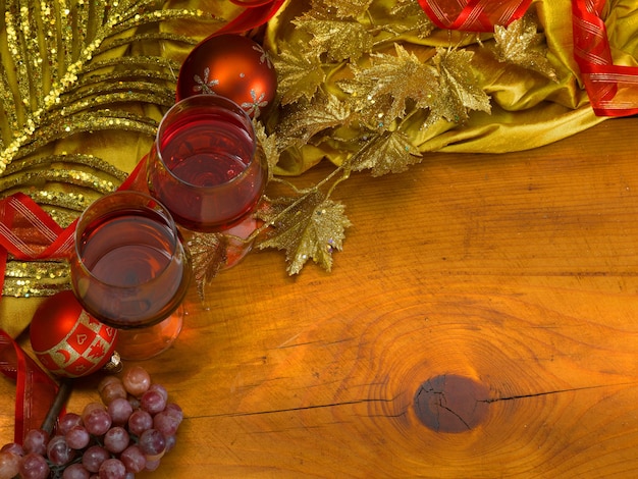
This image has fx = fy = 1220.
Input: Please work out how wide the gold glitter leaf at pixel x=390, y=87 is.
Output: 6.5 centimeters
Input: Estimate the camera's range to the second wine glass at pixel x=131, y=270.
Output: 82.4 centimeters
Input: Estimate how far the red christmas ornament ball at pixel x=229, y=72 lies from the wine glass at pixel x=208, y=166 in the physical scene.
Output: 7.1 centimeters
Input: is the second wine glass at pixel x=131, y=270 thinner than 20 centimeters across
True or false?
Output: True
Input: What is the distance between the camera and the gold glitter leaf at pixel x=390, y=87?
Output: 88.8 centimeters
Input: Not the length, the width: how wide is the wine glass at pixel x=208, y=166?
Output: 8.0 centimeters
